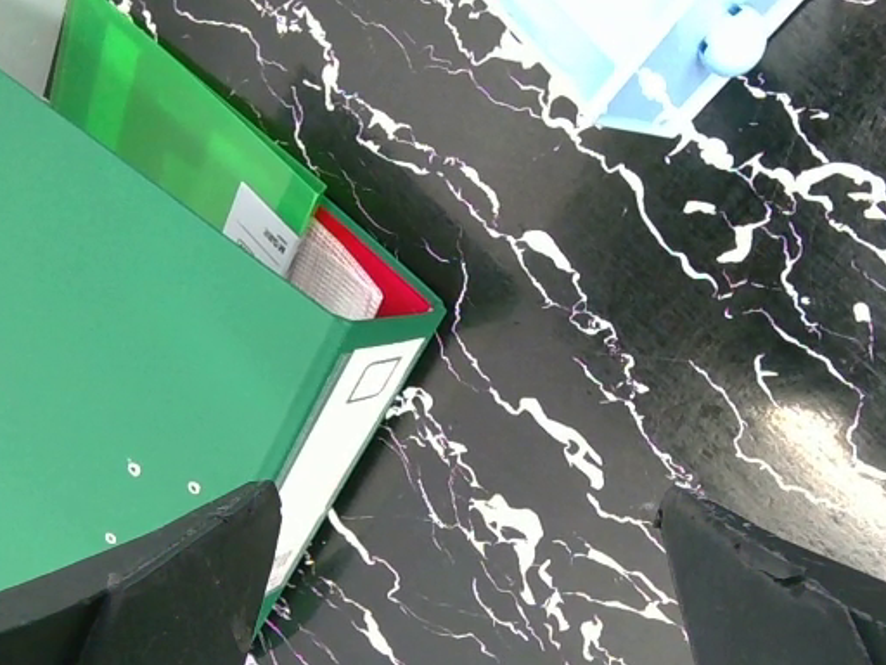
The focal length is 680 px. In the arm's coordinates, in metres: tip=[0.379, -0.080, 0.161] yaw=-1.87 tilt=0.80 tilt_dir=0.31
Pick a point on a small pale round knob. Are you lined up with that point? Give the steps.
Small pale round knob: pixel (736, 42)
Where the gripper would land if lowered vertically: (659, 387)
Gap right in the picture ≈ 0.028 m
Gap up in the picture ≈ 0.114 m
Picture right, in the arm's axes = (cos(yaw), sin(yaw)) = (cos(-1.87), sin(-1.87)) = (-0.295, -0.956)
Picture up, in the arm's axes = (-sin(yaw), cos(yaw)) = (0.956, -0.295)
Move = gap right × picture right + gap up × picture up = 0.028 × (-0.295, -0.956) + 0.114 × (0.956, -0.295) = (0.101, -0.060) m
New position = tip + move = (0.379, -0.080) + (0.101, -0.060) = (0.480, -0.140) m
Length of the move = √(0.101² + (-0.060)²) = 0.117 m
Lined up (within 0.02 m)? 0.117 ≥ 0.02, so no
